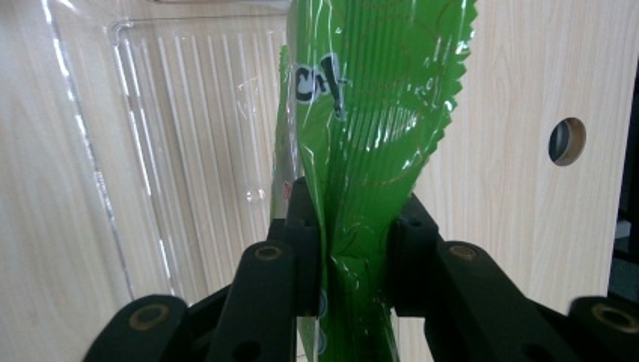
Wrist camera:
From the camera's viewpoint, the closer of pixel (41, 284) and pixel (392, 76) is pixel (392, 76).
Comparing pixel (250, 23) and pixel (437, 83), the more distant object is pixel (250, 23).
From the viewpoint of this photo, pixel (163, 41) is 22 centimeters away.
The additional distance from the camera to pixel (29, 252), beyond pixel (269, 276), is 16 centimeters.
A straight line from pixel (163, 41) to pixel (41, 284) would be 19 centimeters long.
